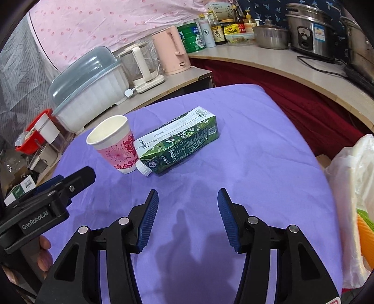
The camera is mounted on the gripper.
1. How wide does the green carton located at (x=180, y=140) measure?
[A] 4.3 inches
[B] 7.9 inches
[C] 2.4 inches
[C]
2. Determine the length of the green carton located at (x=180, y=140).
[A] 1.2 inches
[B] 11.0 inches
[C] 2.5 inches
[D] 5.2 inches
[D]
3. What is the depth value of the green carton located at (x=180, y=140)?
[A] 7.4 inches
[B] 15.1 inches
[A]
4. From this vantage point, how far off is the wrinkly purple cloth located at (x=269, y=163)?
[A] 6.8 inches
[B] 3.5 inches
[C] 12.9 inches
[D] 24.7 inches
[A]
5. Distance from the wrinkly purple cloth located at (x=269, y=163) to the green carton located at (x=180, y=140)?
[A] 4.8 inches
[B] 3.0 inches
[A]
